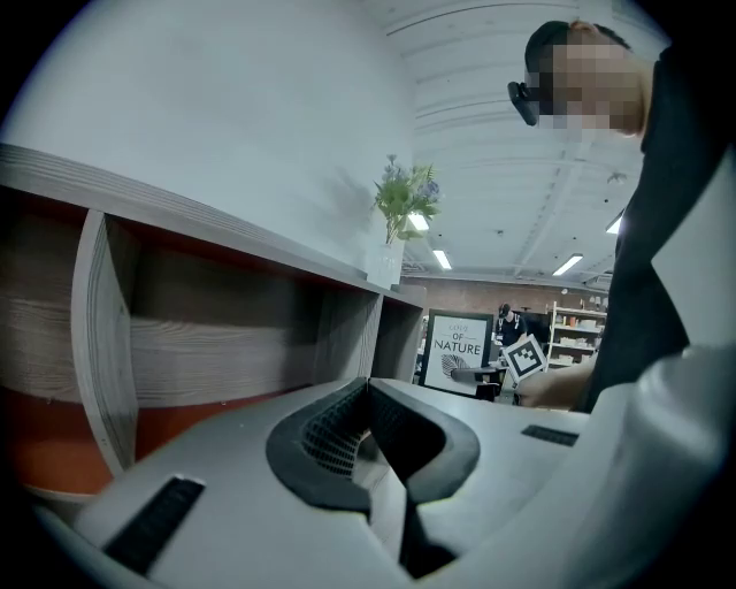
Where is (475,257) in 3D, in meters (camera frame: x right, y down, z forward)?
(2.452, -0.857, 3.535)

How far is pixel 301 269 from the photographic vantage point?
0.502 ft

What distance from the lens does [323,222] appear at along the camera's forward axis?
12.74 inches

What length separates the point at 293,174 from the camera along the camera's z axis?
0.827 feet

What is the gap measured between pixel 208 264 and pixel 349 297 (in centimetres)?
21.7

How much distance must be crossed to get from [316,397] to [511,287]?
493.7 centimetres

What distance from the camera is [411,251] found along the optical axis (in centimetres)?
394.6

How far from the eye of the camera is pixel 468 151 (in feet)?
4.281

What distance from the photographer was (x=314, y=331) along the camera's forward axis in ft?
1.081

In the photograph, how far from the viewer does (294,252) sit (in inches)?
10.51

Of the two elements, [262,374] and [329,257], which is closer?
[262,374]

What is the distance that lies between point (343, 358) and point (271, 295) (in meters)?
0.159

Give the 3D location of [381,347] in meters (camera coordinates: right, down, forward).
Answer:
(0.043, 0.169, 0.534)

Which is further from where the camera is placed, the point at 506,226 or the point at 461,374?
the point at 506,226

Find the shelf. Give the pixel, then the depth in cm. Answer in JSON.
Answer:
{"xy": [208, 335], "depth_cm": 18.0}

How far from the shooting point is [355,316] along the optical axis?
0.941 feet

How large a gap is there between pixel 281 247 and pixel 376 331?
0.198 metres

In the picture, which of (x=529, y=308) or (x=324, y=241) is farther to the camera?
(x=529, y=308)
